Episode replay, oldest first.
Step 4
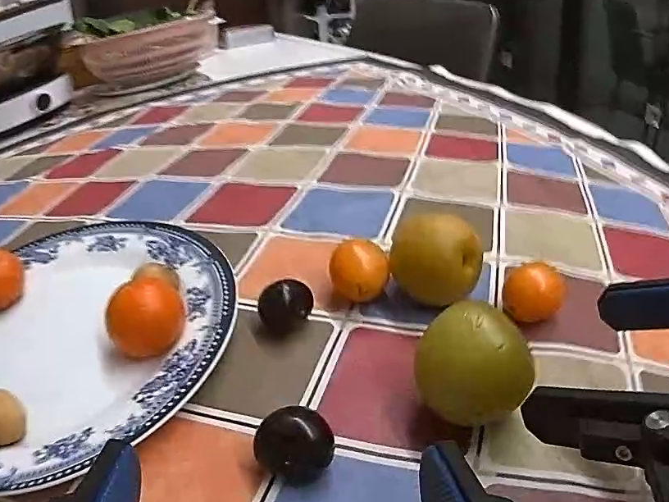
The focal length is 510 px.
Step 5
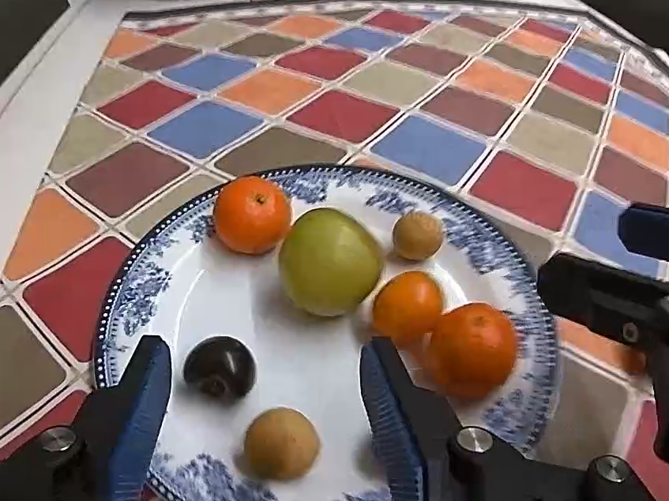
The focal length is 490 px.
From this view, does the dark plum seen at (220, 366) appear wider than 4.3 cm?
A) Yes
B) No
B

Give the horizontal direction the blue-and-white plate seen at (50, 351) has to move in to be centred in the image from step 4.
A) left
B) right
B

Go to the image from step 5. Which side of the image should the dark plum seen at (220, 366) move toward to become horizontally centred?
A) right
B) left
A

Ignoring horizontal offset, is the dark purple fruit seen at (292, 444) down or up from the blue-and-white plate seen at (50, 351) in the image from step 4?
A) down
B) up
A

